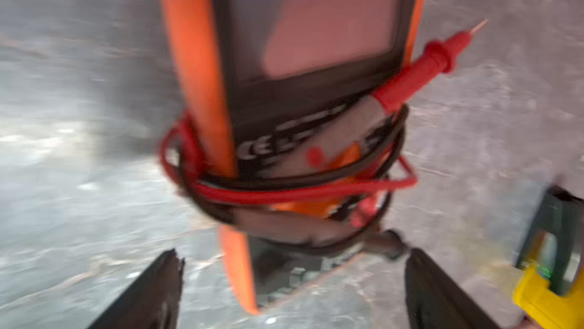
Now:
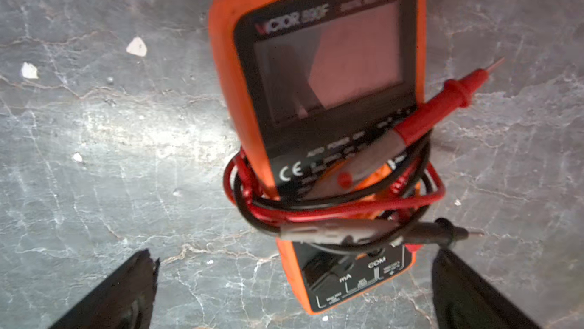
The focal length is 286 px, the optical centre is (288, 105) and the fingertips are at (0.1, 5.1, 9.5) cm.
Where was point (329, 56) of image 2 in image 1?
[321, 2]
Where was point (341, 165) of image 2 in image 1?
[312, 139]
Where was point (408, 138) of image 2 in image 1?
[388, 107]
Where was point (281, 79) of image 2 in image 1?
[257, 21]
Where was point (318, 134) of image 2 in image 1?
[291, 103]
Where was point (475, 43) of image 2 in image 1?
[429, 20]
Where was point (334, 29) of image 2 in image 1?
out of view
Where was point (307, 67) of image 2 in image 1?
[291, 11]
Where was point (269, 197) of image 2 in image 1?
[226, 177]
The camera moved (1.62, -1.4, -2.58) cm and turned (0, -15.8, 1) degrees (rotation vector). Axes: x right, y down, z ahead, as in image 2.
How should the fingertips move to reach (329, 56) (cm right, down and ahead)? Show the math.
Same point in image 1: (321, 2)
Lens distortion: small
Corrected for the turn = (321, 2) rotated by (0, 15.8, -1) degrees = (404, -7)
Parallax in x = 404 − 329 = 75 px
Pixels from centre = 404 − 288 = 116 px
Depth = (focal length × move right − pixels from centre × move ahead) / parallax = (286 × 1.62 − 116 × (-2.58)) / 75 = (463.32 − (-299.28)) / 75 = 762.6 / 75 = 10.2 cm
Right of the camera ≈ 1.5 cm
Down from the camera ≈ -1.6 cm
From the fingertips = (right, down, depth) − fingertips = (1.5, -1.6, 10.2) − (0.1, 5.1, 9.5) = (1.4, -6.7, 0.7) cm
If I closed now, would that point be between the fingertips? no
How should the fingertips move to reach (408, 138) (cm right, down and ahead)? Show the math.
Same point in image 1: (388, 107)
Lens distortion: small
Corrected for the turn = (388, 107) rotated by (0, 15.8, -1) degrees = (489, 105)
Parallax in x = 489 − 408 = 81 px
Pixels from centre = 489 − 288 = 201 px
Depth = (focal length × move right − pixels from centre × move ahead) / parallax = (286 × 1.62 − 201 × (-2.58)) / 81 = (463.32 − (-518.58)) / 81 = 981.9 / 81 = 12.1 cm
Right of the camera = (x − centre x) × depth / focal length = (408 − 288) × 12.1 / 286 = 5.1 cm
Down from the camera = (y − centre y) × depth / focal length = (138 − 105) × 12.1 / 286 = 1.4 cm
From the fingertips = (right, down, depth) − fingertips = (5.1, 1.4, 12.1) − (0.1, 5.1, 9.5) = (5.0, -3.7, 2.6) cm
If I closed now, would that point be between the fingertips? no
